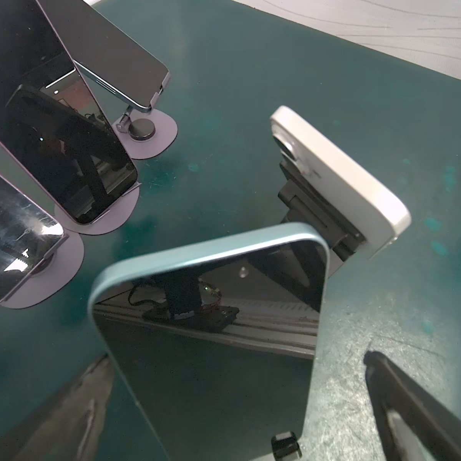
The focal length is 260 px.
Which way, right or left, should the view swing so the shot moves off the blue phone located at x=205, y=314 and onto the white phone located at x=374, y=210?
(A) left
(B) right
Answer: B
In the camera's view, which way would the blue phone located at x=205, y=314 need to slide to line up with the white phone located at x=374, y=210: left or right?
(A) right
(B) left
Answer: A
